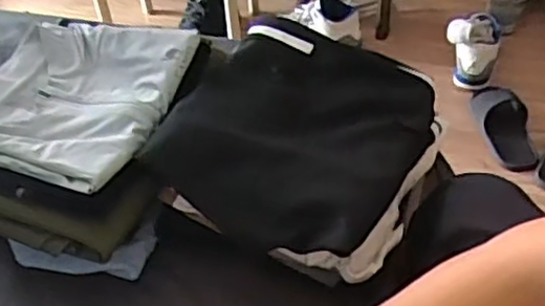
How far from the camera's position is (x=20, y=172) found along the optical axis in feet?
2.33

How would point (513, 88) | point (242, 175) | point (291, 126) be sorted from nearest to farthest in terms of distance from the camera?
point (242, 175) → point (291, 126) → point (513, 88)

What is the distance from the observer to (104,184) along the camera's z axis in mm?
682

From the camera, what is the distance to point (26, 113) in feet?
2.60

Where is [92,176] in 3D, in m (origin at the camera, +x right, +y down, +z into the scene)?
(-0.178, 0.023, 0.676)

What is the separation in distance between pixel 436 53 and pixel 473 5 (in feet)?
1.11

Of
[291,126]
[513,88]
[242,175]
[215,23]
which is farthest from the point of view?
[215,23]

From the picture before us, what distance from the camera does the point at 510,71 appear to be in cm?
167.9

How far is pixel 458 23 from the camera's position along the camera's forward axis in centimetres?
155.3

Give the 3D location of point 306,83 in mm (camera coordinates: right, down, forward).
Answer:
(39, -80, 792)

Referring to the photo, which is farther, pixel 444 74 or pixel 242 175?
pixel 444 74

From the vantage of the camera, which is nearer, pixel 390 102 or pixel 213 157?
pixel 213 157

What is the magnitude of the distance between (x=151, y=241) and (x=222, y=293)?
11.9 centimetres

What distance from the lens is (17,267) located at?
78.4 cm

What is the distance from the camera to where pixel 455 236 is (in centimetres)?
67.5

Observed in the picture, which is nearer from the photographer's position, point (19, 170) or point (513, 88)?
point (19, 170)

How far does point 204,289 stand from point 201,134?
167 mm

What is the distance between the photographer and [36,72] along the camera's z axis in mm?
851

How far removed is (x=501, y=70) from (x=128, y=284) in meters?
1.20

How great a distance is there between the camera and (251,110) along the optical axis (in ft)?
2.51

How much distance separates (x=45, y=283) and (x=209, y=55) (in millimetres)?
326

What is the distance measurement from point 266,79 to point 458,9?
1375 mm

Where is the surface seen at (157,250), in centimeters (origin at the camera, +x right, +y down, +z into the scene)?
(-13.2, 11.3, 78.7)
